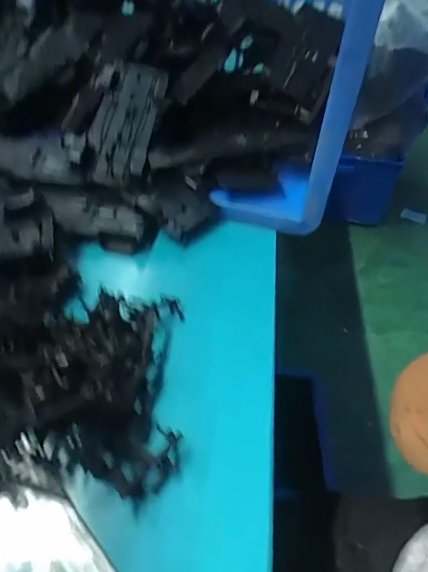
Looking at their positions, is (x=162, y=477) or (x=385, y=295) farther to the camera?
(x=385, y=295)

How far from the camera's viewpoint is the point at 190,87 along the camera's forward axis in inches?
23.39

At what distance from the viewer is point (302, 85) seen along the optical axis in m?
0.51

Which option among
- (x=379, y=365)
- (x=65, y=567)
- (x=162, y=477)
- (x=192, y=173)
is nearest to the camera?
(x=65, y=567)

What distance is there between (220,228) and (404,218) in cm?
168.3

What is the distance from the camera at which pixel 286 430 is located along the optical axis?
1148mm

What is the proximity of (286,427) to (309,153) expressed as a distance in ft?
2.83

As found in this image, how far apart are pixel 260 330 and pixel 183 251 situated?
11.8 centimetres

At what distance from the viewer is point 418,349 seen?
131.8 cm

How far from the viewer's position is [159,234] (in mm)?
428

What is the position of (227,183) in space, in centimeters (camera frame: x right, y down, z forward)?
(1.5, -11.5, 45.5)

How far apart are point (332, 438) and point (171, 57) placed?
1023 mm

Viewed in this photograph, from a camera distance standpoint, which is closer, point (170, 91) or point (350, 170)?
point (170, 91)

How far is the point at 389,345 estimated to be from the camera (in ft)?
4.35

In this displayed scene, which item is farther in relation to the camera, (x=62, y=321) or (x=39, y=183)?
(x=39, y=183)

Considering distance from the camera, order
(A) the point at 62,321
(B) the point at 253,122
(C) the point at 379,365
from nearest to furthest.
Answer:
(A) the point at 62,321
(B) the point at 253,122
(C) the point at 379,365

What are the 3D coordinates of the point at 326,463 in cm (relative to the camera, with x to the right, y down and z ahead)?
(31.0, 48.8, 112.1)

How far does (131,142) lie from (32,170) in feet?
0.39

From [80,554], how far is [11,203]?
0.989 ft

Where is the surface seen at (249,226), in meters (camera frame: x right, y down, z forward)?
(0.040, -0.067, 0.461)

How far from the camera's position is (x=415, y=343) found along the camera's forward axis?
4.319 feet

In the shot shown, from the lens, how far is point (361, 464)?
3.646 feet

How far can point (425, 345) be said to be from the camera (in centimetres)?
132.0
